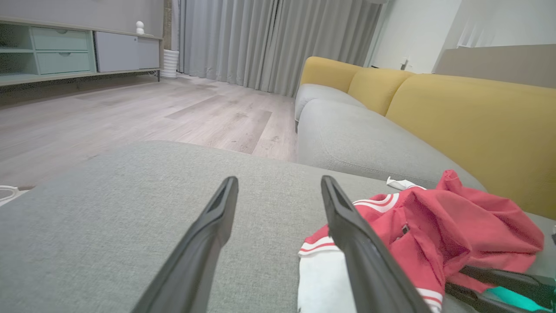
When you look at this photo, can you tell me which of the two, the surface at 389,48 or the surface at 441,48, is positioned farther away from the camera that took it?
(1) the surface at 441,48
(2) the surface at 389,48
2
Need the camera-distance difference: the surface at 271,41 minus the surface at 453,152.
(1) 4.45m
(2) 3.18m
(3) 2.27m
3
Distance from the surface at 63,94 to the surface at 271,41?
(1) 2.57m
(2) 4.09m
1
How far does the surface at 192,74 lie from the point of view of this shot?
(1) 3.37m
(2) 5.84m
1
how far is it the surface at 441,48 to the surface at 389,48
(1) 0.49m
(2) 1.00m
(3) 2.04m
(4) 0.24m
2
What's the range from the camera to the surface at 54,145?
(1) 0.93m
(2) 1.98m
1
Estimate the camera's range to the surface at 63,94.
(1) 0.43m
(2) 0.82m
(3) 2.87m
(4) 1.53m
4
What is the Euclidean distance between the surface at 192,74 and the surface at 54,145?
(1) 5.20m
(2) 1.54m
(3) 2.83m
3
